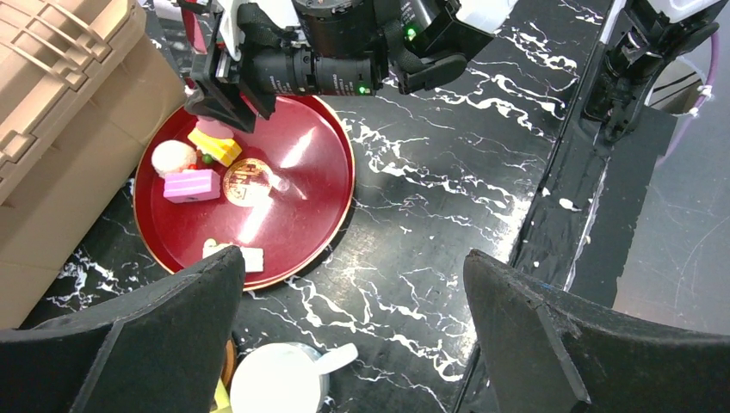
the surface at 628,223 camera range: 46 cm
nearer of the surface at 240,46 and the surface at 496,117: the surface at 240,46
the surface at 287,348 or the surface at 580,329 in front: the surface at 580,329
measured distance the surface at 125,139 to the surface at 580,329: 55 cm
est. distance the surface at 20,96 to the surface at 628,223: 68 cm
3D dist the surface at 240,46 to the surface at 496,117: 36 cm
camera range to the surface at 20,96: 35 cm
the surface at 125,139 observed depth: 48 cm
